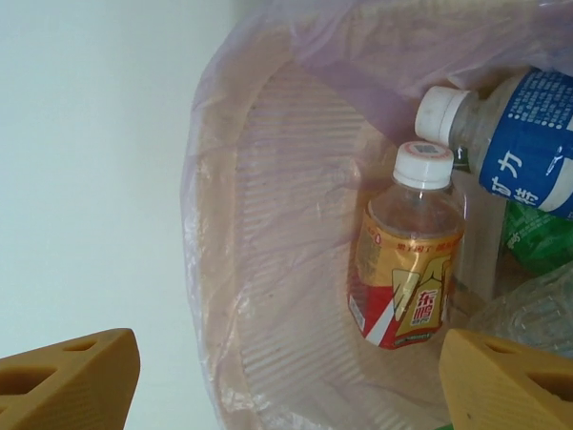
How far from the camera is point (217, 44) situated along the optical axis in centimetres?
42.2

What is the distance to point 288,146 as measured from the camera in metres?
0.196

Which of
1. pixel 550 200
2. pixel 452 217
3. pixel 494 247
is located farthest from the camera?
pixel 494 247

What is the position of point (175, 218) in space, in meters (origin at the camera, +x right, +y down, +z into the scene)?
(-0.138, 0.005, 0.467)

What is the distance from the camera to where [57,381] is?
0.218 feet

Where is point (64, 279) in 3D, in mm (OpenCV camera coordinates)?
(-243, 71, 409)

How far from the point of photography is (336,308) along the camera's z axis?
0.824 ft

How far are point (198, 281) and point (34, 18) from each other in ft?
0.940

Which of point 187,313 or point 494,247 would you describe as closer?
point 494,247

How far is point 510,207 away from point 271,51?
187 mm

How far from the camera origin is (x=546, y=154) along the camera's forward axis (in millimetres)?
159

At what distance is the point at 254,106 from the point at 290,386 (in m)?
0.168

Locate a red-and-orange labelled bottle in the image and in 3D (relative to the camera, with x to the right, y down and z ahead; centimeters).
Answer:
[408,261], at (6.8, 2.6, 21.0)

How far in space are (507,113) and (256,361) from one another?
190 mm

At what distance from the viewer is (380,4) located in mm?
87

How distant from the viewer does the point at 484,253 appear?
254 mm

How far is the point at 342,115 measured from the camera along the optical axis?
19.9 centimetres

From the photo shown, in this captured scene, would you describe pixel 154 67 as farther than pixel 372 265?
Yes
